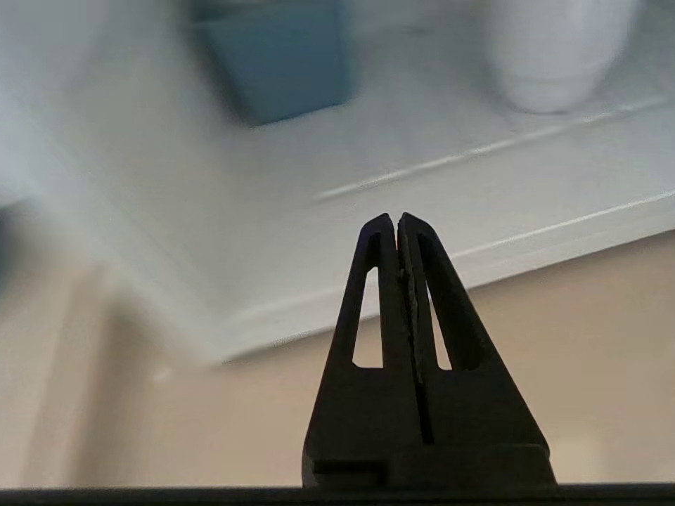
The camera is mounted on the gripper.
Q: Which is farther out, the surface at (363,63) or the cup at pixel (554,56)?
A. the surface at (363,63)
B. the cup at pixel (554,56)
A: A. the surface at (363,63)
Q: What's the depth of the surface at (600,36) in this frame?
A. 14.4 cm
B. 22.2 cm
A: B. 22.2 cm
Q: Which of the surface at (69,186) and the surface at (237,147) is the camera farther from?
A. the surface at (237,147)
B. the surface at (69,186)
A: A. the surface at (237,147)
